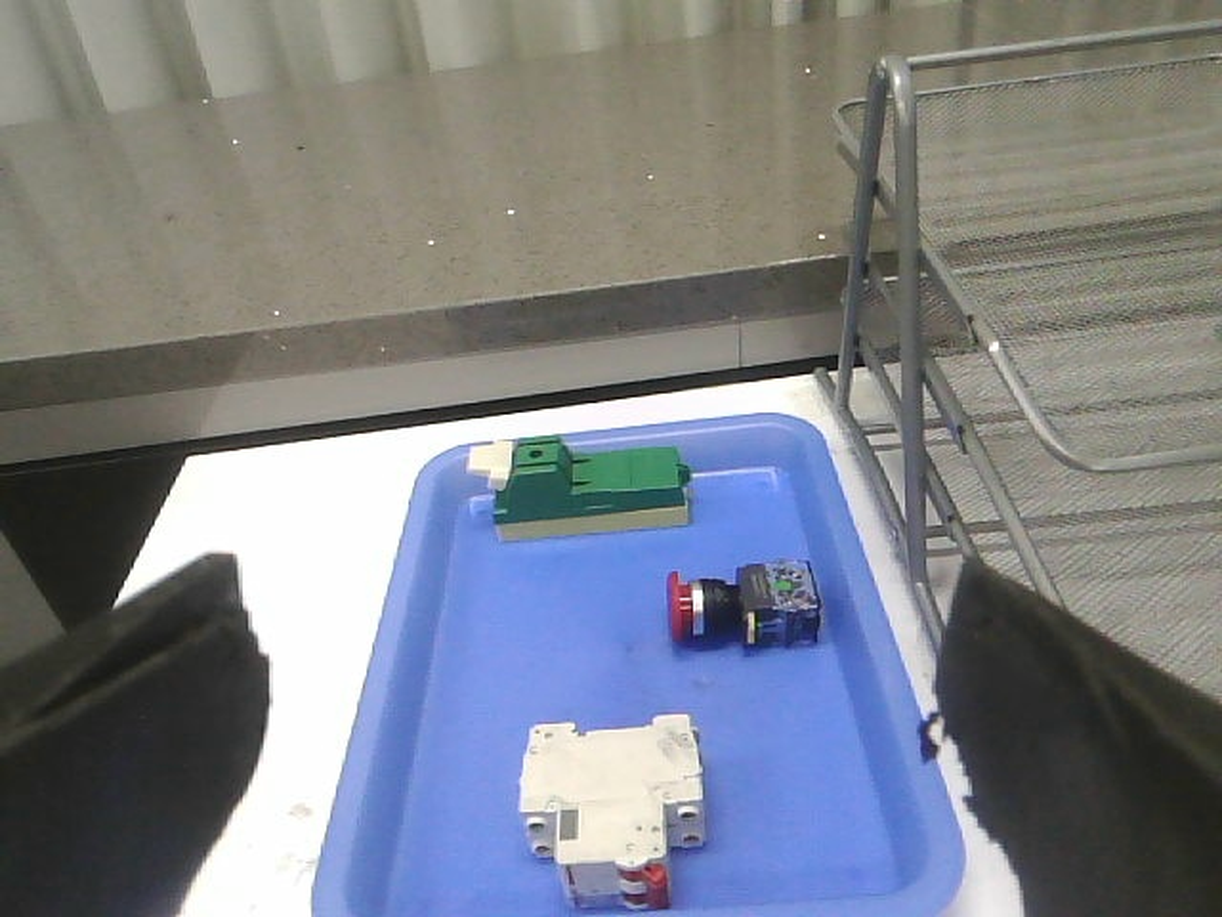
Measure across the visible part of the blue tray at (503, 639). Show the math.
True size ≈ 25.5 cm
Opposite edges: (371, 665), (902, 665)
Size in pixels = 902 − 371 = 531 px
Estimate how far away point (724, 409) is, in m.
0.662
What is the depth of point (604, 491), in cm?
55.4
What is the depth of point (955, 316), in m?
0.394
